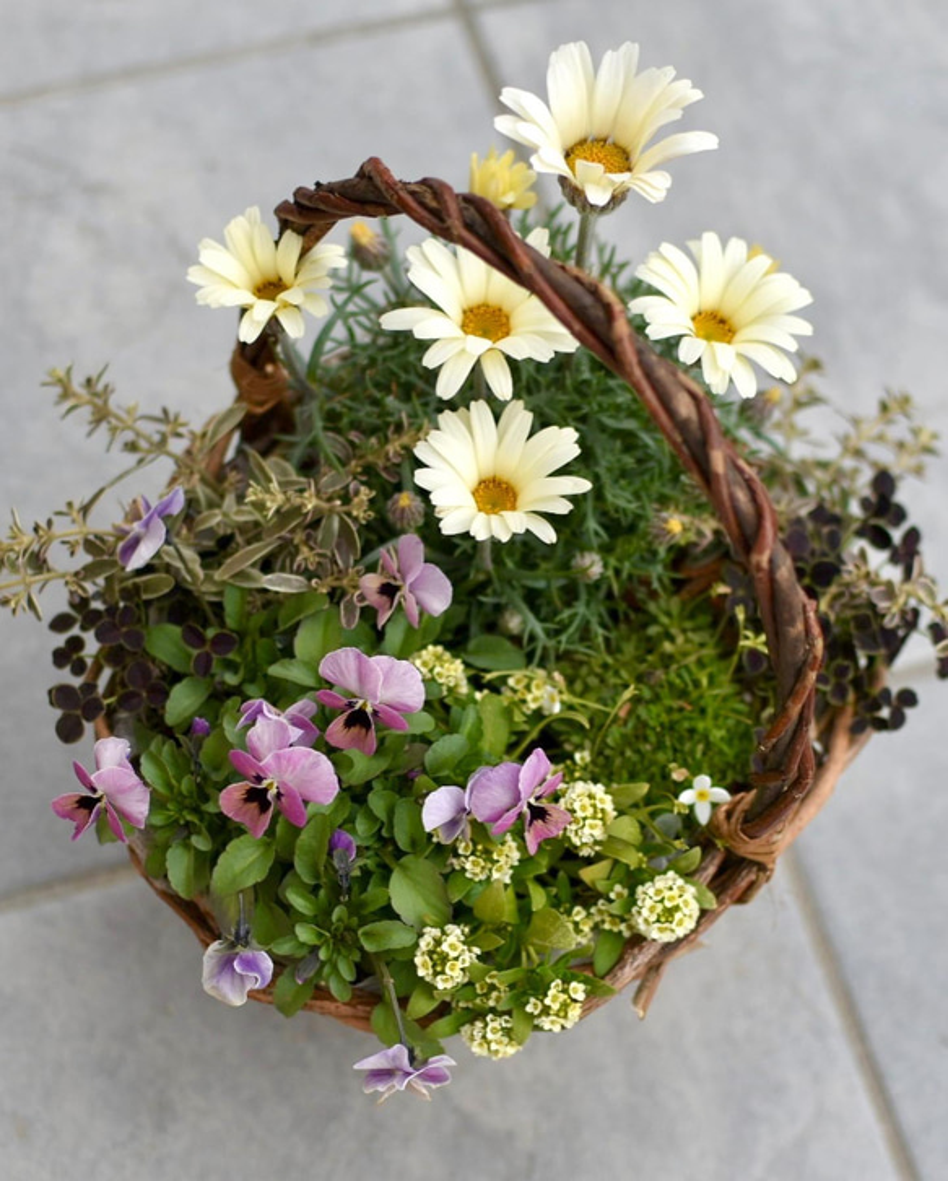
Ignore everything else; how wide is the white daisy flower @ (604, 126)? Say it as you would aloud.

Three inches.

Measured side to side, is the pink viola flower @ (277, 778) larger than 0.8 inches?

Yes.

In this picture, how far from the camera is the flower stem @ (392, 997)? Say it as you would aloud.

Twenty-four inches.

